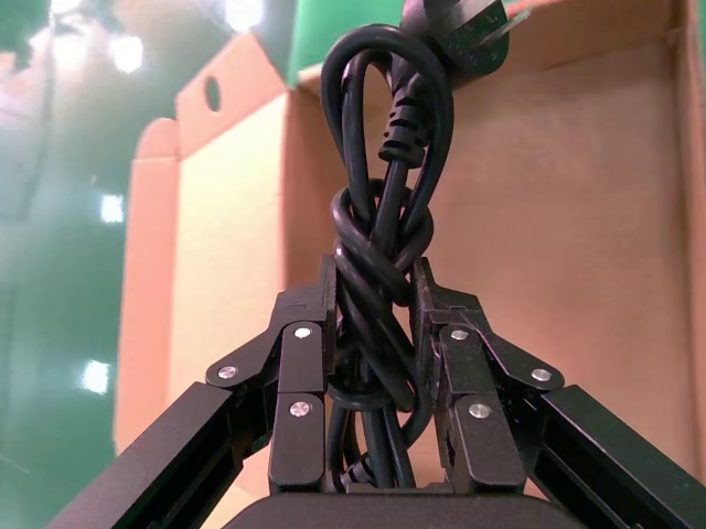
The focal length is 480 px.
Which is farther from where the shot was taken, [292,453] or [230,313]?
[230,313]

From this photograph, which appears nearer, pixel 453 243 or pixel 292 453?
pixel 292 453

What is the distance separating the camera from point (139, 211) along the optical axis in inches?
15.86

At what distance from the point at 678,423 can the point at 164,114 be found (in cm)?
40.8

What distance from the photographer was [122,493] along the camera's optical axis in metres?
0.078

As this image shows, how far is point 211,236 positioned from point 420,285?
241mm

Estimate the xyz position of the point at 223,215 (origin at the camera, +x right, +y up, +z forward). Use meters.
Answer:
(-0.092, 0.035, 0.338)

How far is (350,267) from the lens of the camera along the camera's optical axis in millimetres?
145

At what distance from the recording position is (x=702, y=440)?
0.643ft

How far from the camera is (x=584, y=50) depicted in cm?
22.7

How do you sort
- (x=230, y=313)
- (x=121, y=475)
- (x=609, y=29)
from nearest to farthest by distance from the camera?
1. (x=121, y=475)
2. (x=609, y=29)
3. (x=230, y=313)

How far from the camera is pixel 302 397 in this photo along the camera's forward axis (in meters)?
0.097

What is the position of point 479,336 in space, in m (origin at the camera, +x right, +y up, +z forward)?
(0.032, -0.018, 0.122)

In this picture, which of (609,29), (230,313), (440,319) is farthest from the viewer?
(230,313)

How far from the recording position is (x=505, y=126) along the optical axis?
0.822 ft

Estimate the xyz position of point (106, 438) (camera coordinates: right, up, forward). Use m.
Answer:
(-0.218, -0.154, 0.417)

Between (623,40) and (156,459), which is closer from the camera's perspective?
(156,459)

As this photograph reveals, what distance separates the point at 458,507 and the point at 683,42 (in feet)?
0.722

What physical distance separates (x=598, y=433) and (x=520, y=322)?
152 mm

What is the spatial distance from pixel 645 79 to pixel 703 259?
0.288 ft

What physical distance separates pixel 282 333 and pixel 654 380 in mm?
176

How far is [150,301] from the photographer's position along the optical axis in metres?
0.387

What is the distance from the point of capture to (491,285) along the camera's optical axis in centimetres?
24.8
